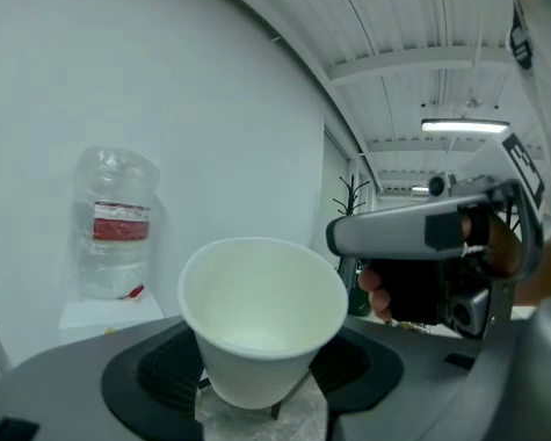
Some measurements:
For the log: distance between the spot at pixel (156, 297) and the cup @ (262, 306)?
80.1 centimeters

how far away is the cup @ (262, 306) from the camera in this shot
8.9 centimeters

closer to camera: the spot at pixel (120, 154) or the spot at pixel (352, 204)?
the spot at pixel (120, 154)

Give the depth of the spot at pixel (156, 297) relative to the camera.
62.4 centimeters

